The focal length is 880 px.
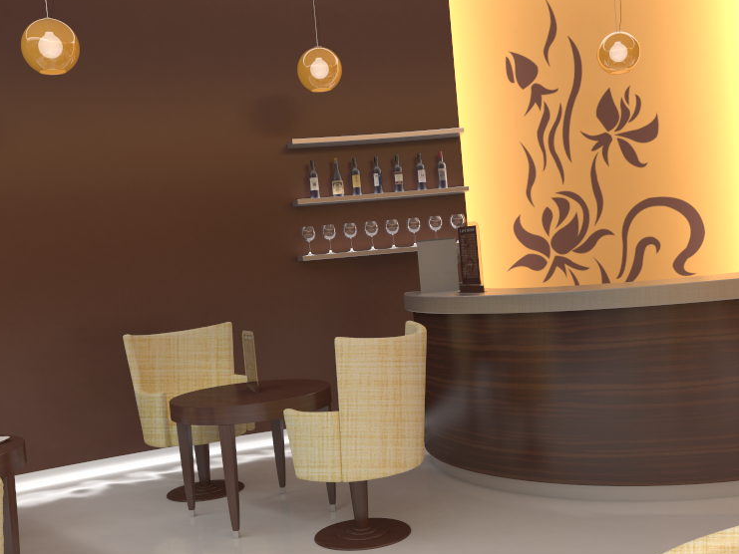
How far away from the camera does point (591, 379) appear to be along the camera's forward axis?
4.50m

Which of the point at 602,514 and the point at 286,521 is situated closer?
the point at 602,514

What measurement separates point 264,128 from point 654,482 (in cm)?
388

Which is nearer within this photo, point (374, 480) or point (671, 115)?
point (374, 480)

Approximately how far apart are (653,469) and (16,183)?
4.43 metres

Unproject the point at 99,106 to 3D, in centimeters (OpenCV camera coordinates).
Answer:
(-191, -121, 629)

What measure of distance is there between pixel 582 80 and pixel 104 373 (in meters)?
4.57

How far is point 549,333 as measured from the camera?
4596 mm

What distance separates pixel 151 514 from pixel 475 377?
6.59ft

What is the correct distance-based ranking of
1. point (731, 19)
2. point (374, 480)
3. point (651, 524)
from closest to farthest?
point (651, 524) < point (374, 480) < point (731, 19)

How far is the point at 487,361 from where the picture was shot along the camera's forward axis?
4861mm

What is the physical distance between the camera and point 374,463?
13.2ft

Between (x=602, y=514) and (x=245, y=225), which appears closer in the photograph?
(x=602, y=514)

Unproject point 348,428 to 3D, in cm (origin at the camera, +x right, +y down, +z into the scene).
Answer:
(-9, 69, 398)

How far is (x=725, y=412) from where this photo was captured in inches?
172

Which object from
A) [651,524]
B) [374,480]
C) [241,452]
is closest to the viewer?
[651,524]

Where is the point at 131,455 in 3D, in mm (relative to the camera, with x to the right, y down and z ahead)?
(-1736, 1305, 6436)

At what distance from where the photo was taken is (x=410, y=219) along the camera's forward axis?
22.3 feet

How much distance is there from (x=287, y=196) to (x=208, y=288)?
0.92 metres

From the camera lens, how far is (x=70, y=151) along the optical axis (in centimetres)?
619

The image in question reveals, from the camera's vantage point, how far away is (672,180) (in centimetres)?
746

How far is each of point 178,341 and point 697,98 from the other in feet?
15.5

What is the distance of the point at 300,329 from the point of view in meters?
6.81
